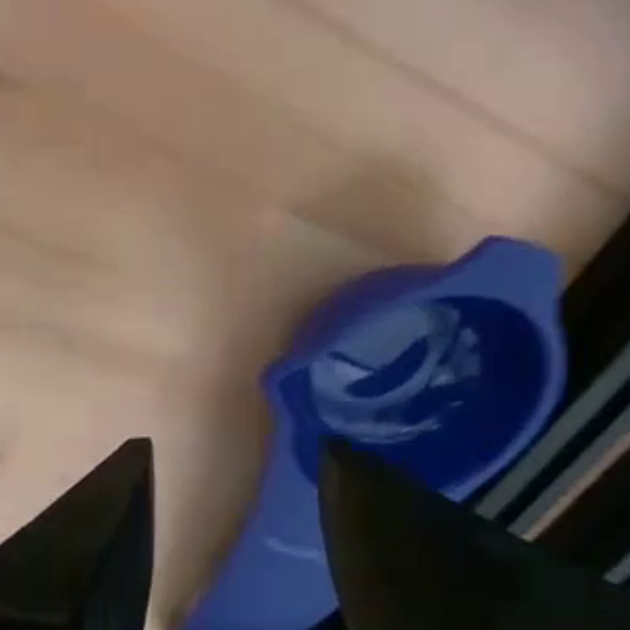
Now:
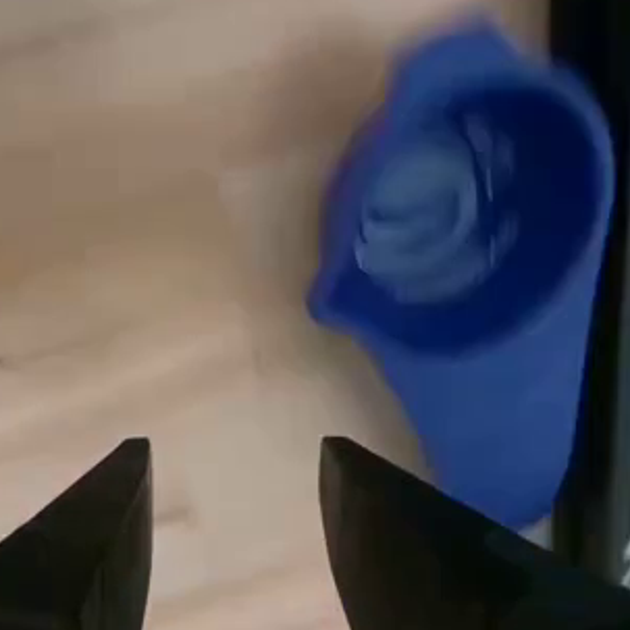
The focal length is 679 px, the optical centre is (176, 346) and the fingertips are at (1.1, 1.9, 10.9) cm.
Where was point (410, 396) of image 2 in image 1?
[268, 496]
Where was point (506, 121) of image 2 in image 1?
[486, 341]
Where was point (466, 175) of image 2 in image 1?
[427, 357]
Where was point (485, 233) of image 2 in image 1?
[412, 411]
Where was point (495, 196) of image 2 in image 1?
[436, 388]
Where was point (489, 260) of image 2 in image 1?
[403, 431]
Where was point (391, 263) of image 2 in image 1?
[329, 381]
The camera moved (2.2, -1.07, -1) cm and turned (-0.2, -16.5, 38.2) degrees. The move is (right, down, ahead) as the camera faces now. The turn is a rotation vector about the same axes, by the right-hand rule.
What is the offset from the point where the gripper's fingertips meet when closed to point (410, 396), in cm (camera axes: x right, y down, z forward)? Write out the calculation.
Match in image 1: (268, 496)
Lens distortion: small
Without the rotation = (268, 496) rotated by (0.2, 16.5, -38.2) degrees = (550, 343)
Disparity in x = 550 - 410 = 140 px
Pixels from centre = 550 - 176 = 374 px
Depth = (focal length * move right - pixels from centre * move ahead) / disparity = (679 * 2.2 - 374 * (-1)) / 140 = (1493.8 - (-374)) / 140 = 1867.8 / 140 = 13.3 cm
Right of the camera = (x - centre x) * depth / focal length = (410 - 176) * 13.3 / 679 = 4.6 cm
Down from the camera = (y - centre y) * depth / focal length = (396 - 346) * 13.3 / 679 = 1.0 cm
Offset = (right, down, depth) - fingertips = (4.6, 1.0, 13.3) - (1.1, 1.9, 10.9) = (3.5, -0.9, 2.4) cm
Is that point where the fingertips would close? no
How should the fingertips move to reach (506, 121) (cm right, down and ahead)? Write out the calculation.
Match in image 1: (486, 341)
Lens distortion: small
Without the rotation = (486, 341) rotated by (0.2, 16.5, -38.2) degrees = (660, 40)
Disparity in x = 660 - 506 = 154 px
Pixels from centre = 660 - 176 = 484 px
Depth = (focal length * move right - pixels from centre * move ahead) / disparity = (679 * 2.2 - 484 * (-1)) / 154 = (1493.8 - (-484)) / 154 = 1977.8 / 154 = 12.8 cm
Right of the camera = (x - centre x) * depth / focal length = (506 - 176) * 12.8 / 679 = 6.2 cm
Down from the camera = (y - centre y) * depth / focal length = (121 - 346) * 12.8 / 679 = -4.2 cm
Offset = (right, down, depth) - fingertips = (6.2, -4.2, 12.8) - (1.1, 1.9, 10.9) = (5.1, -6.1, 1.9) cm
Is that point where the fingertips would close? no
